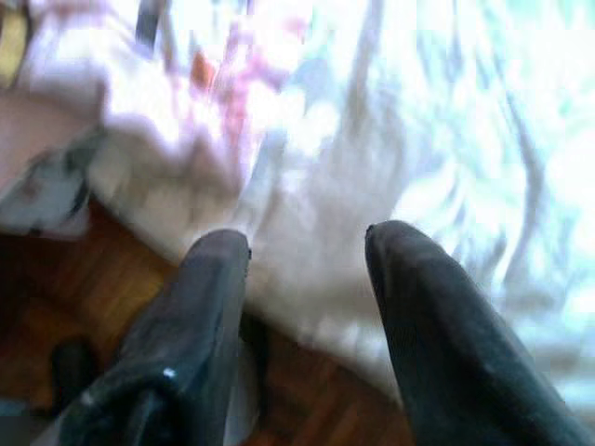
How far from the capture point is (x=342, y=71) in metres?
0.257

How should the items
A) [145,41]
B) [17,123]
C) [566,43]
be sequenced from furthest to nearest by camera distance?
[566,43], [17,123], [145,41]

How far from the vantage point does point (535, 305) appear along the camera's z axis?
0.267 meters

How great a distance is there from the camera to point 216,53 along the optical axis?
0.724 feet

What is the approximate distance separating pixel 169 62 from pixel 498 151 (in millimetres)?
230

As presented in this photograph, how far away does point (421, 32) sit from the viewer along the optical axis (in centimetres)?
26.4

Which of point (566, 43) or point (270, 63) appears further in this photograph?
point (566, 43)

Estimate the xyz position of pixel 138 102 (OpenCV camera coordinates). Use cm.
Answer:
(-8.9, -6.7, 21.3)

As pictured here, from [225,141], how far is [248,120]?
2.0 cm

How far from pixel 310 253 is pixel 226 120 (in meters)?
0.110

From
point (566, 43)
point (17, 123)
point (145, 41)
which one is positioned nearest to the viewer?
point (145, 41)

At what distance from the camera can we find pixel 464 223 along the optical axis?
263 millimetres

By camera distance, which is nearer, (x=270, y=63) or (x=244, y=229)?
(x=270, y=63)

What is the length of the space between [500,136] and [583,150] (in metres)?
0.066

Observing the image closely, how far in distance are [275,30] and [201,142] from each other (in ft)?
0.282

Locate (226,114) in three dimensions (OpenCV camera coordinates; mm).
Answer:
(-41, -64, 228)

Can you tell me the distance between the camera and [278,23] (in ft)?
0.773

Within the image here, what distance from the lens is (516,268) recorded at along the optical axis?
26.4 centimetres

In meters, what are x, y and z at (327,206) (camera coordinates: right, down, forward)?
(0.024, -0.009, 0.262)

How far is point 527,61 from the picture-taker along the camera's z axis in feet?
0.902

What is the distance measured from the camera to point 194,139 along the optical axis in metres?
0.229

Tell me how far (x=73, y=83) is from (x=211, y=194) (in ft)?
0.343

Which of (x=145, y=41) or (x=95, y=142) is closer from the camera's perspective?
(x=145, y=41)
